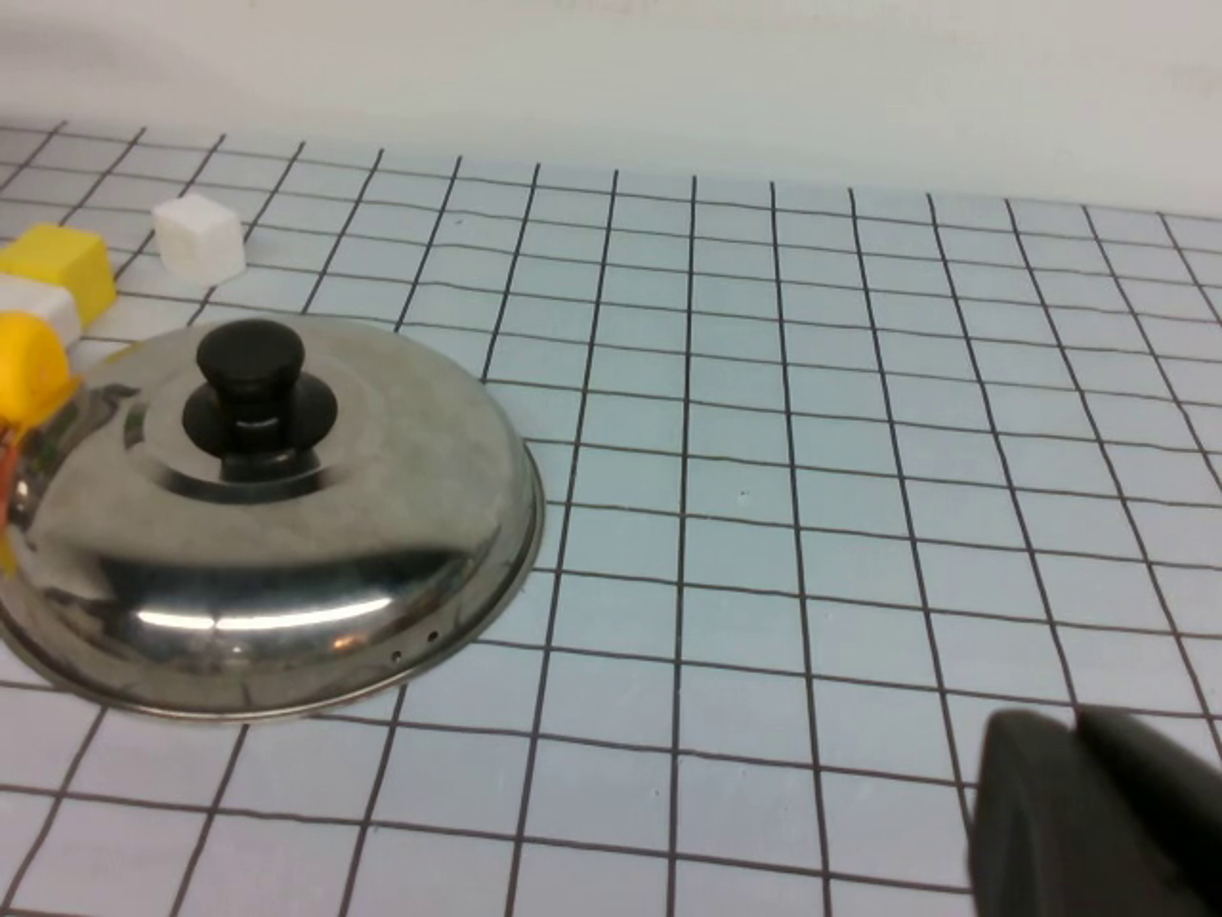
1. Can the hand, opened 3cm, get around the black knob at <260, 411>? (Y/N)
N
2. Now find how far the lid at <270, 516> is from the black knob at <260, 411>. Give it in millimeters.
It's about 38mm.
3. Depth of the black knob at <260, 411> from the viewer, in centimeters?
Around 40.9cm.
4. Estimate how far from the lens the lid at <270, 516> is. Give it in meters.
It's roughly 0.399m from the lens.
